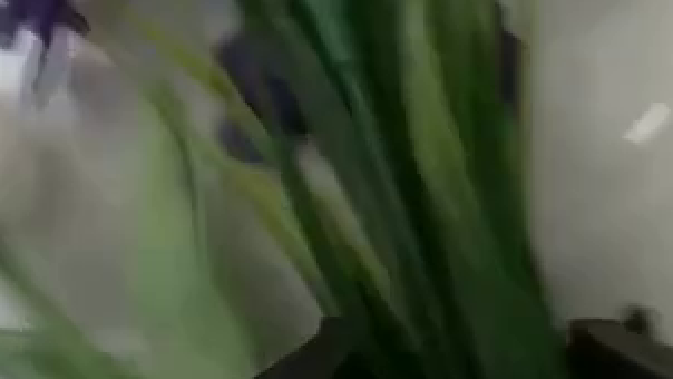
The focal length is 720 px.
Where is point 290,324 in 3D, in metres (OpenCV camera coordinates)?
(-0.007, 0.021, 0.111)

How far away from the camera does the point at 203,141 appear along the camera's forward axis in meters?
0.120

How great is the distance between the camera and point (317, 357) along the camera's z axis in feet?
0.297

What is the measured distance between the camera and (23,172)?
0.390 feet

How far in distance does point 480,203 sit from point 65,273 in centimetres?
7.4

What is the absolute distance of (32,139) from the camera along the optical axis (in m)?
0.131

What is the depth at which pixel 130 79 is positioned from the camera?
128 mm

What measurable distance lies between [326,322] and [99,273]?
0.044 meters

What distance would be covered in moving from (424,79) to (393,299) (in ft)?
0.100

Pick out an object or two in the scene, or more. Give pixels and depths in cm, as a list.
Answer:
- stems (446, 264): 9.6 cm

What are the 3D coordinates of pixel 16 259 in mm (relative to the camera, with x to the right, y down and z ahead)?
(-53, 12, 128)

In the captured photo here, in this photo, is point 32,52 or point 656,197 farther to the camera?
point 32,52

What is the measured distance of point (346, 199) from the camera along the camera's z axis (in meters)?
0.104

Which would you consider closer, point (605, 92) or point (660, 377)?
point (660, 377)

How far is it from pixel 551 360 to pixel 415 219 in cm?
2.6

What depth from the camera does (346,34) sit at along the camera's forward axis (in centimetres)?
10.3

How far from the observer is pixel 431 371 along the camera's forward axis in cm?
9.7

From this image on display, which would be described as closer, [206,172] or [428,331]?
[428,331]
